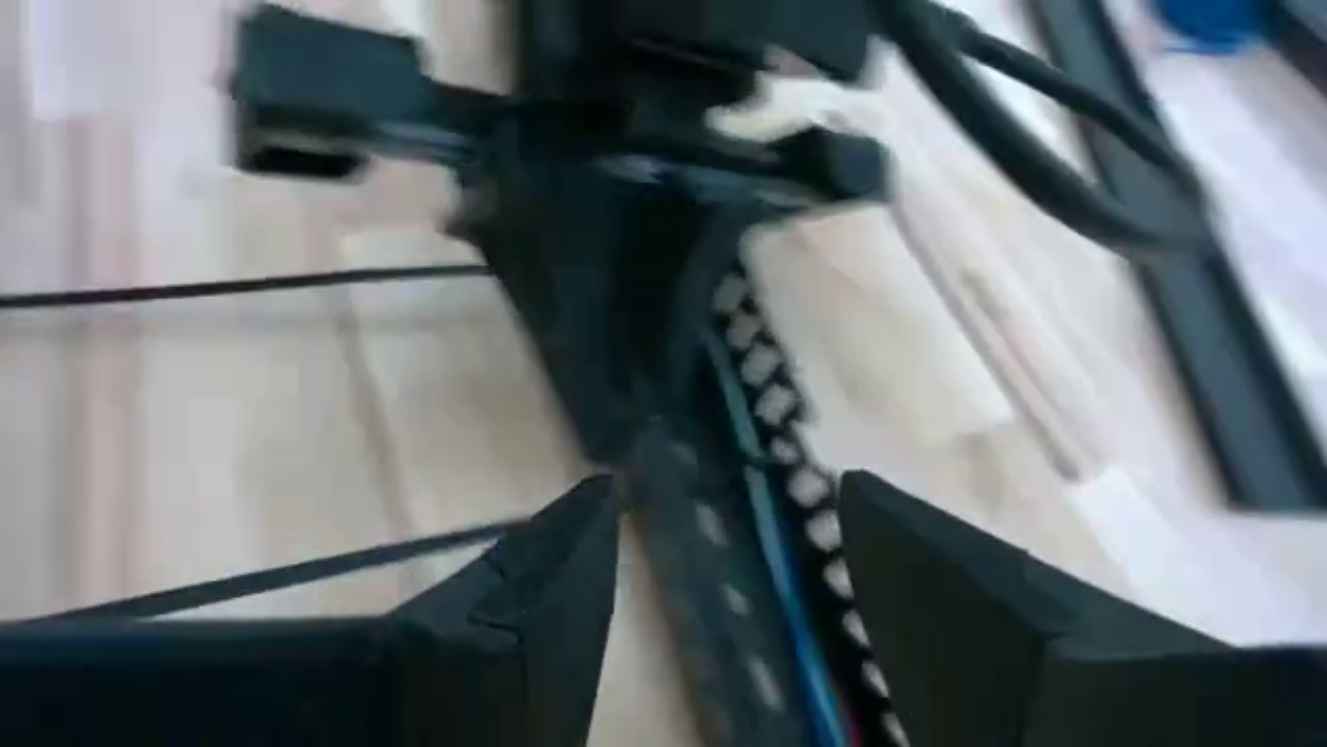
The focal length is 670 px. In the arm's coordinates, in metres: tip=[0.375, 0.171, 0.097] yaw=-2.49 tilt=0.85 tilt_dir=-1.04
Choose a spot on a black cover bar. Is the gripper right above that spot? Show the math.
Black cover bar: pixel (1240, 395)
Spot straight below the gripper: (654, 602)
Offset right in the image ~ 0.256 m
Offset up in the image ~ 0.094 m
Image right, in the arm's axes = (cos(yaw), sin(yaw)) = (cos(-2.49), sin(-2.49)) = (-0.795, -0.606)
Image up, in the arm's axes = (-sin(yaw), cos(yaw)) = (0.606, -0.795)
Move = offset right * image right + offset up * image up = 0.256 * (-0.795, -0.606) + 0.094 * (0.606, -0.795) = (-0.147, -0.230) m
Target = tip + move = (0.375, 0.171) + (-0.147, -0.230) = (0.228, -0.059) m
Distance to move = sqrt((-0.147)**2 + (-0.230)**2) = 0.273 m
Lined up (within 0.02 m)? 0.273 >= 0.02, so no
